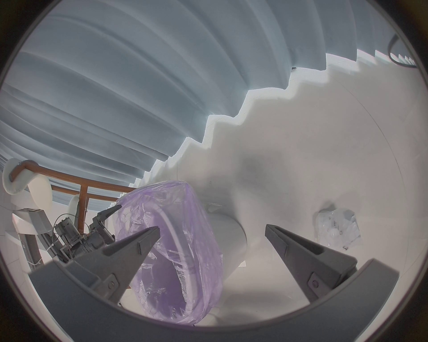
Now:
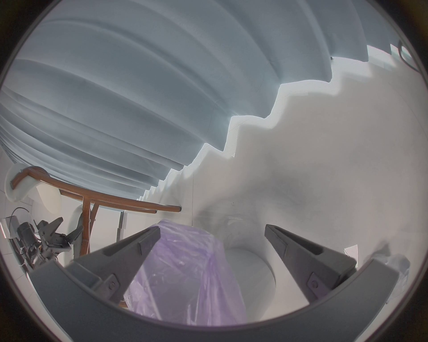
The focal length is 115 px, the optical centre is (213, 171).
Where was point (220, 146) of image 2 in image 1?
[199, 139]
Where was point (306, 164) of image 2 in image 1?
[262, 150]
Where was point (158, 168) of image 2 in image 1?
[144, 160]
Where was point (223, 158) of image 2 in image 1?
[202, 149]
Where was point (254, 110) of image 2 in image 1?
[225, 111]
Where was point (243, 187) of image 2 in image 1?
[217, 170]
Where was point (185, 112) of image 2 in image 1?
[172, 111]
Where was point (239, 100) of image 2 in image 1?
[214, 103]
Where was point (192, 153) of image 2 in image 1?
[175, 145]
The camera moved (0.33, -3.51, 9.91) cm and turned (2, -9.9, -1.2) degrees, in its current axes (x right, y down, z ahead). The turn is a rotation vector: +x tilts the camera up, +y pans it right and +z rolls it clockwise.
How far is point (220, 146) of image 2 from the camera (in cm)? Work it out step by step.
In image 1: (199, 139)
Lens distortion: small
Corrected for the turn = (199, 139) rotated by (-2, 9.9, 1.2) degrees = (220, 143)
Parallax in y = 143 - 146 = -3 px, too small to triangulate
Estimated depth ~ 37.6 cm
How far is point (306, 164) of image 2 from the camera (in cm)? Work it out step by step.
In image 1: (262, 150)
Lens distortion: too large to triangulate
Estimated depth ~ 21.2 cm
